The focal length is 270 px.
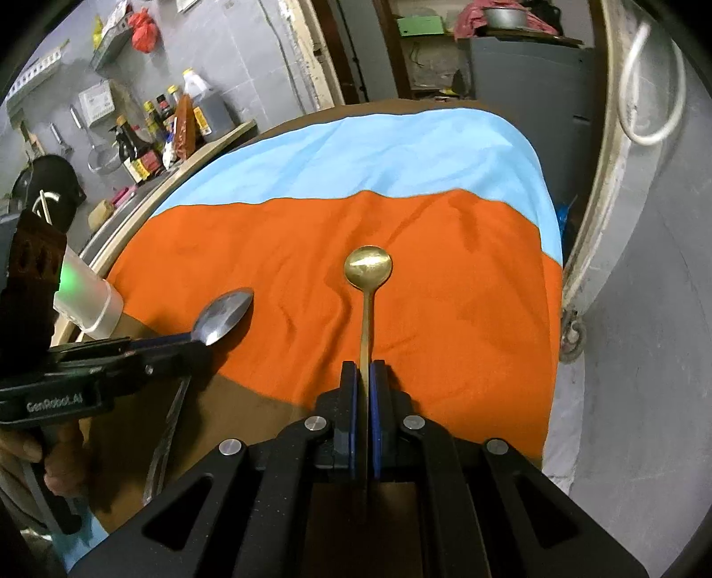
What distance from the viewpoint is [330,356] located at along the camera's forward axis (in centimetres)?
13.2

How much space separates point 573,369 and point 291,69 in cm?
124.8

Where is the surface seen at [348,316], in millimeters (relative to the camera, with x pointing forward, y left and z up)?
(144, 5, -9)

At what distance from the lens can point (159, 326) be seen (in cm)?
17.9

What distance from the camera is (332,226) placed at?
186mm

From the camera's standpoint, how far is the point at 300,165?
25.5 centimetres

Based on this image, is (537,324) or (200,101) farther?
(200,101)

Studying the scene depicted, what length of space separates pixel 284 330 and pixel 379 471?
9.8 cm

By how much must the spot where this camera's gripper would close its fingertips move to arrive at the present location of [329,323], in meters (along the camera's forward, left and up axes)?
(0.014, 0.016, 0.024)

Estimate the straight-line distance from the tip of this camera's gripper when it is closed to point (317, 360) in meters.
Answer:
0.022

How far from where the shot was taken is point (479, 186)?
0.173 metres

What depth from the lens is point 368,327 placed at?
0.432ft

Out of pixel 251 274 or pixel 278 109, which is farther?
pixel 278 109

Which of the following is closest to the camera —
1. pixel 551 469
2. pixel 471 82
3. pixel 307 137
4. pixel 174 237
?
pixel 174 237

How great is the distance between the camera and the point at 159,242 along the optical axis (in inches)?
10.31

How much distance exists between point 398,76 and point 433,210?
1.783 meters

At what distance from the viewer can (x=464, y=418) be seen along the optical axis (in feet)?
0.328

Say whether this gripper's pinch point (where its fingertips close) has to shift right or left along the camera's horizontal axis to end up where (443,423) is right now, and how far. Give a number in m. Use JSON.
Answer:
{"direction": "right", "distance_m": 0.034}

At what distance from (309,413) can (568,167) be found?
3.784ft

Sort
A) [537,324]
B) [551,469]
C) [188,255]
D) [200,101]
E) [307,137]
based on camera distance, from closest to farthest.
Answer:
[537,324]
[188,255]
[307,137]
[200,101]
[551,469]

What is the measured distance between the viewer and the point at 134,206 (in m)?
0.645

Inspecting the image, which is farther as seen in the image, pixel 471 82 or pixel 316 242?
pixel 471 82

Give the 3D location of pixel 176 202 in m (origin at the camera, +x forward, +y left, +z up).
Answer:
(0.304, 0.253, 0.136)

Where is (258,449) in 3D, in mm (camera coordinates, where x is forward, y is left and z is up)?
(69, 30, -45)

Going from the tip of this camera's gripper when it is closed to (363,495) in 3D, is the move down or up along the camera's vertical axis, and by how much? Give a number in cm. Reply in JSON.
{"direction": "down", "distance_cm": 3.8}

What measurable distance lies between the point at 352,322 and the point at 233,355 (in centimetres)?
7.2

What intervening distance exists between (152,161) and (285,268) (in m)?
0.851
